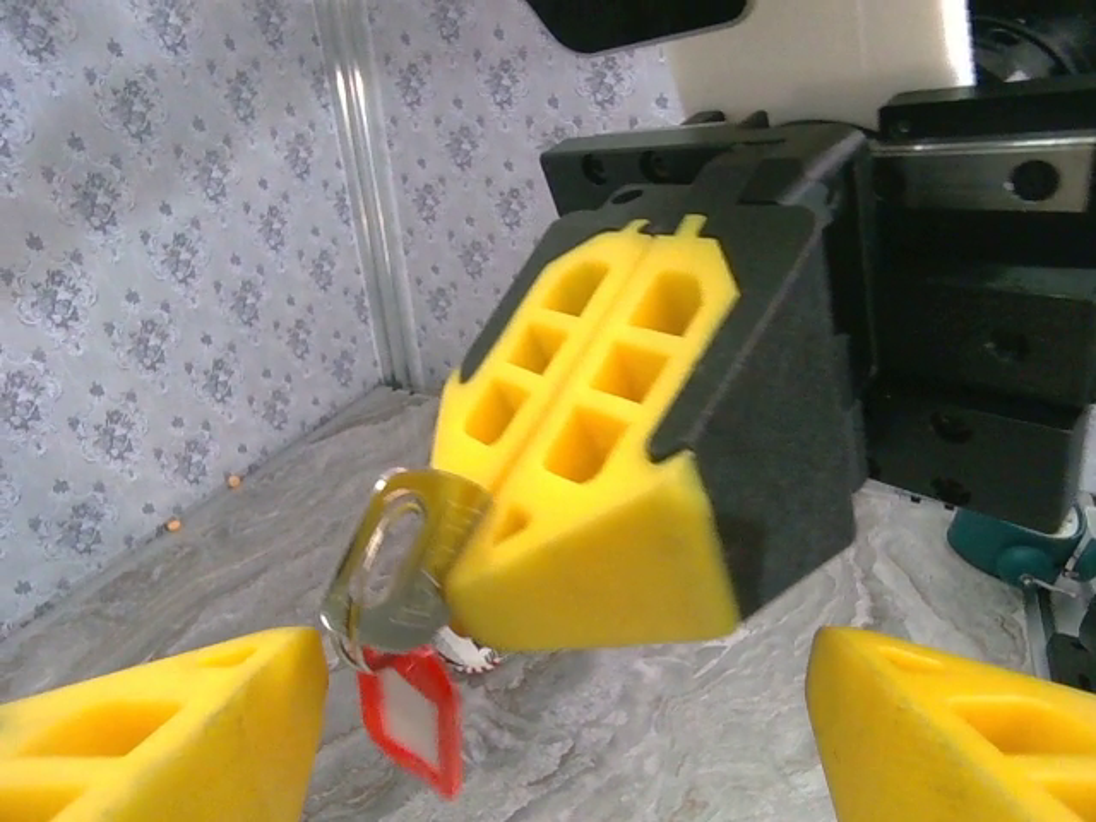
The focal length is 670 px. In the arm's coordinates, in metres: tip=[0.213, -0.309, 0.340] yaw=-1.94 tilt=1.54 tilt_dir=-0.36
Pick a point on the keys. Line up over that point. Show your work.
Keys: pixel (408, 591)
Going straight down, the gripper lands at: (565, 664)
Gap right in the picture: about -0.020 m
Gap up in the picture: about 0.000 m
Picture right, in the arm's axes = (cos(yaw), sin(yaw)) = (cos(-1.94), sin(-1.94)) = (-0.361, -0.933)
Picture up, in the arm's axes = (-sin(yaw), cos(yaw)) = (0.933, -0.361)
Move = gap right * picture right + gap up * picture up = -0.020 * (-0.361, -0.933) + 0.000 * (0.933, -0.361) = (0.007, 0.019) m
New position = tip + move = (0.213, -0.309) + (0.007, 0.019) = (0.220, -0.290) m
Distance to move = sqrt(0.007^2 + 0.019^2) = 0.02025 m
Lined up before the move (within 0.02 m)? 0.02025 >= 0.02, so no
